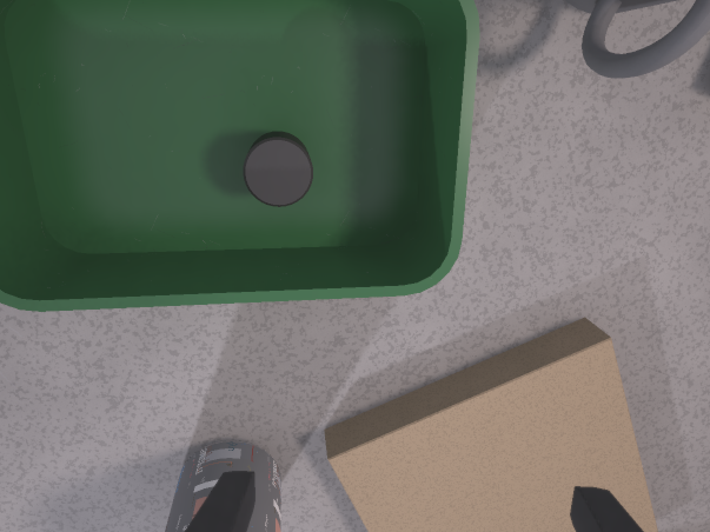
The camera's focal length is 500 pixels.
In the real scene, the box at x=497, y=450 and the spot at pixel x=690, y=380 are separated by 15.9 centimeters, point to point.
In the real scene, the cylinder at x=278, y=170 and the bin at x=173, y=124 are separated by 6.5 centimeters, point to point.
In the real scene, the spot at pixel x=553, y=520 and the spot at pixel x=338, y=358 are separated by 19.2 centimeters, point to point.
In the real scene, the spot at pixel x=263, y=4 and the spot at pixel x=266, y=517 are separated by 27.0 centimeters, point to point.
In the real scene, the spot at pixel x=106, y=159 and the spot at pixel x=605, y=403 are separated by 32.5 centimeters, point to point.
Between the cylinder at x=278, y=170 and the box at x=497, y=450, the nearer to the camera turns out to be the cylinder.
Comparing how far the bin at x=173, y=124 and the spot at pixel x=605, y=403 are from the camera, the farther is the spot at pixel x=605, y=403.
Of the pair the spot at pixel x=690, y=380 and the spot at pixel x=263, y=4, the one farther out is the spot at pixel x=690, y=380.
